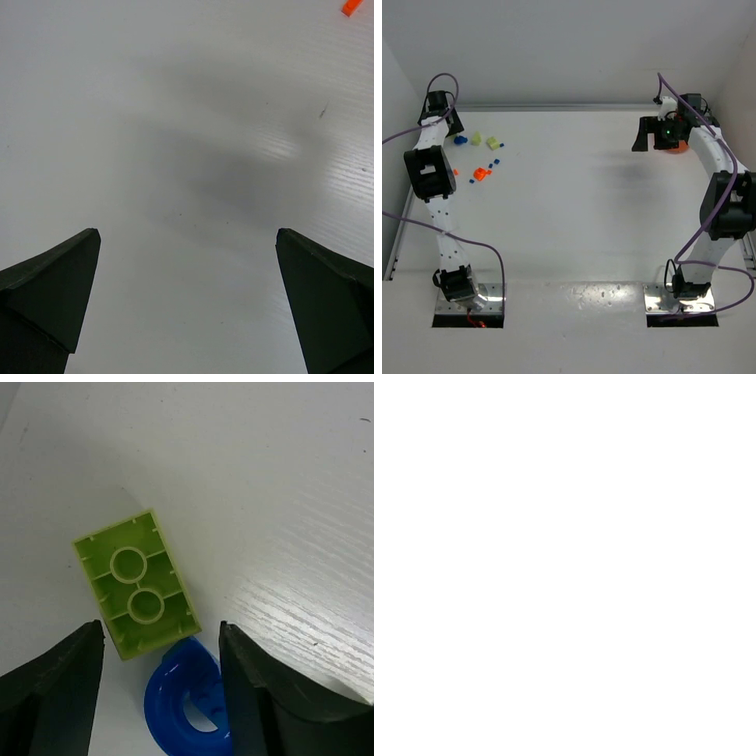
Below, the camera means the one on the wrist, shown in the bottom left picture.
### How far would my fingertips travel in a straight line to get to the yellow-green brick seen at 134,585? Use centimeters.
Looks like 1.9 centimetres.

